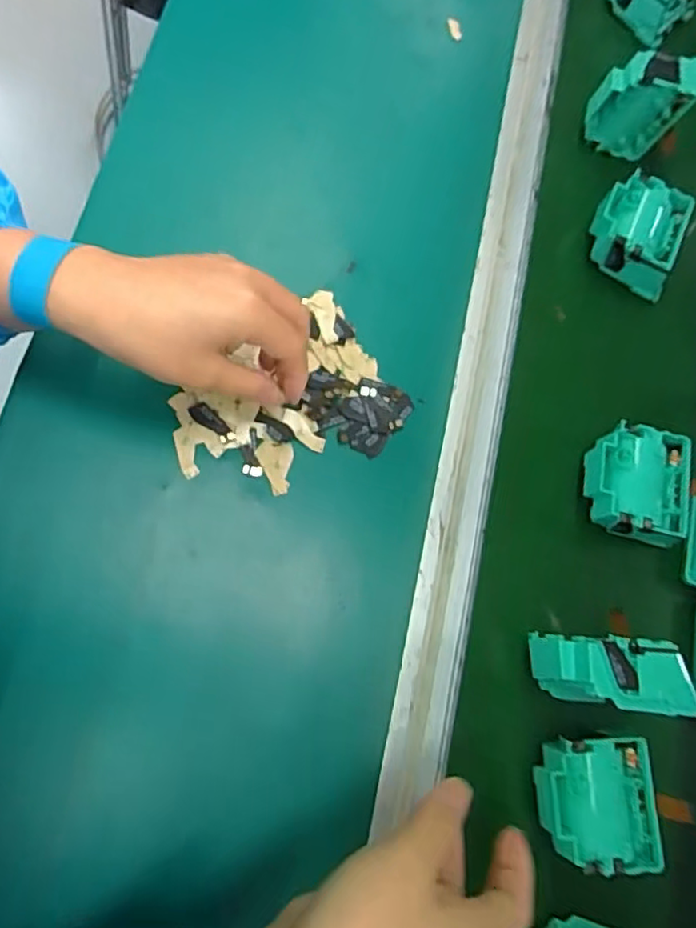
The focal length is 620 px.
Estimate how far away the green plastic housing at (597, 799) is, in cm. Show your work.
Endpoints: (607, 737), (606, 878)
Actual span ≈ 8.6 cm
Span in the image = √((607 − 606)² + (878 − 737)²) = 141 px
Depth = focal length × actual span ÷ span in the image = 620 × 8.6 ÷ 141 = 37.8 cm
